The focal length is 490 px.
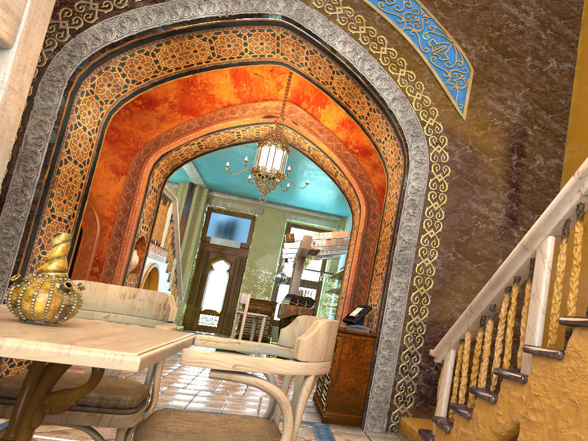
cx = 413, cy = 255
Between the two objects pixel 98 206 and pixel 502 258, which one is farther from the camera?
pixel 98 206

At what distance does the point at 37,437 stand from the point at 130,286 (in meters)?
5.22

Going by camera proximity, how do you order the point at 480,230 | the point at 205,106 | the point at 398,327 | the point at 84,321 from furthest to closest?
the point at 205,106, the point at 480,230, the point at 398,327, the point at 84,321

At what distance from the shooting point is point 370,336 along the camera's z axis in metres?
5.58

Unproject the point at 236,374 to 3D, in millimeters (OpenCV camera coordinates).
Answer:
(-598, 412, 1691)

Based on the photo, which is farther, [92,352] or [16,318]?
[16,318]

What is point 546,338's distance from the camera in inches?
234

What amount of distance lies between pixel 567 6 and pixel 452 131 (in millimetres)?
2514

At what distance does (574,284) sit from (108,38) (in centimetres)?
517

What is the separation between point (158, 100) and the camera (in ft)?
26.7

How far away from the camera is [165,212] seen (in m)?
10.0

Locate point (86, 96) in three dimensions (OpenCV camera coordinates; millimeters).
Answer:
(-3552, -1721, 5301)

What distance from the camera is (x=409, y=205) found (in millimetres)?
5674

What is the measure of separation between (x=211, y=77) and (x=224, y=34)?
2808mm

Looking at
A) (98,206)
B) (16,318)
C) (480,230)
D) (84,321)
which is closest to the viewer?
(16,318)

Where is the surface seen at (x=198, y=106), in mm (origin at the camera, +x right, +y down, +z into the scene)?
(-3660, -2531, 8305)

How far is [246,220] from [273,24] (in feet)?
36.4

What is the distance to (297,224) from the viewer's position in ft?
53.7

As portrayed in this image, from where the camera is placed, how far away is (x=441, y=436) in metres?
4.22

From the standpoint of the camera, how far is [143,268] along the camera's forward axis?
29.0ft

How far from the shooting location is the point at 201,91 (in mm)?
8266

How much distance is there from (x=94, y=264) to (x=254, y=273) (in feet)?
26.5
